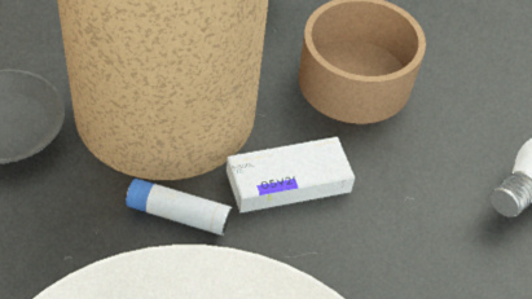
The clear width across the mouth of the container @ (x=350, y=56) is 6cm.
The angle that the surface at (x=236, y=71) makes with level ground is 90°.
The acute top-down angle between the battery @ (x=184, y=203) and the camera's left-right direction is 17°.
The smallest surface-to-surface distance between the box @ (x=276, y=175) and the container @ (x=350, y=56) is 2cm.
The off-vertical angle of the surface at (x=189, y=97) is 0°.
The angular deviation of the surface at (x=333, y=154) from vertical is 90°.
